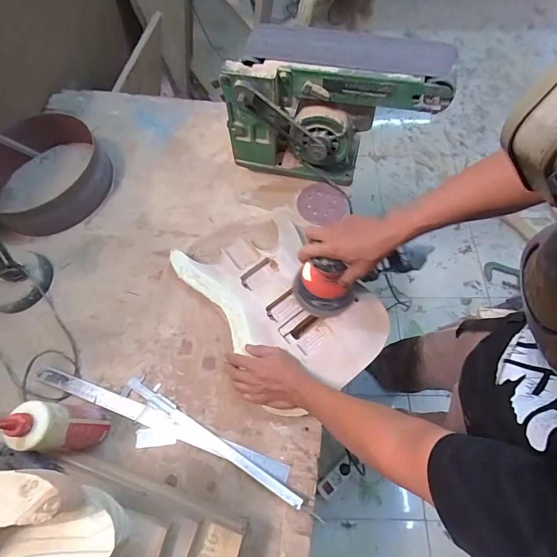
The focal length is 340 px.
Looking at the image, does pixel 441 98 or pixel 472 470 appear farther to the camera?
pixel 441 98

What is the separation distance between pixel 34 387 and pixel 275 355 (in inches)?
19.16

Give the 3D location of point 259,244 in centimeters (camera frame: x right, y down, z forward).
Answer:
(-4.6, -8.1, 81.7)

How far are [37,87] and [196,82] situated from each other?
0.93m

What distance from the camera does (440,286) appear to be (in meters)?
1.51

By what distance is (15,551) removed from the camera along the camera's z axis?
12.45 inches

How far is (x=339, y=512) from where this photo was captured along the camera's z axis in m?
1.14

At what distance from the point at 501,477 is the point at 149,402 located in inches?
23.07

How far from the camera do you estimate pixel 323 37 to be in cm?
67.9

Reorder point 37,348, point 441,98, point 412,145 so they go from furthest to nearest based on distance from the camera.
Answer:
point 412,145 > point 37,348 > point 441,98

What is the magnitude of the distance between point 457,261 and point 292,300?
3.867 ft

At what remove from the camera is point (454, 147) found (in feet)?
6.12

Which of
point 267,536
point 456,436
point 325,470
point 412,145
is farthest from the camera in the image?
point 412,145

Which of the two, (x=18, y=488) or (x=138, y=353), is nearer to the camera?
(x=18, y=488)

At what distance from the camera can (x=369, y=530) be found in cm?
112.3

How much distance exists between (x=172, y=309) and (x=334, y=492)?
34.71 inches

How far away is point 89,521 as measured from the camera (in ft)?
1.07

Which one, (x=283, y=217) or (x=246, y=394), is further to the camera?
(x=283, y=217)

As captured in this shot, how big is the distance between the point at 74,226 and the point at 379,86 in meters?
0.74

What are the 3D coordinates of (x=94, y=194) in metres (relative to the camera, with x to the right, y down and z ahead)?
(-0.446, -0.203, 0.831)

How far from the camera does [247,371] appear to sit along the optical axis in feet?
2.00

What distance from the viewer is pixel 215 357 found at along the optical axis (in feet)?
2.28

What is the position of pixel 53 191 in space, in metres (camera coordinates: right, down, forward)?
(-0.557, -0.215, 0.849)
